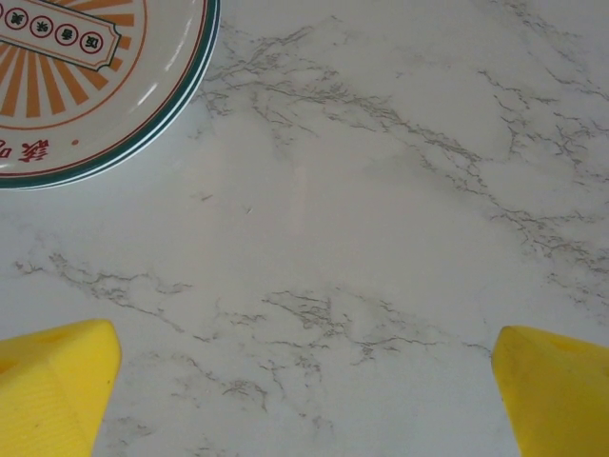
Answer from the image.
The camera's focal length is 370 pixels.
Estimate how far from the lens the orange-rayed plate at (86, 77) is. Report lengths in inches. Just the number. 7.9
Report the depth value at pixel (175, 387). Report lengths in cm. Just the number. 20.2
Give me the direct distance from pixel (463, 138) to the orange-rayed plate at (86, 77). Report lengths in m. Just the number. 0.215
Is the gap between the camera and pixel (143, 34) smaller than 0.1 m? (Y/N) N
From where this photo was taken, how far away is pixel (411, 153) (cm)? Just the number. 21.6
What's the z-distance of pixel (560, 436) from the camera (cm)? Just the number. 7.1
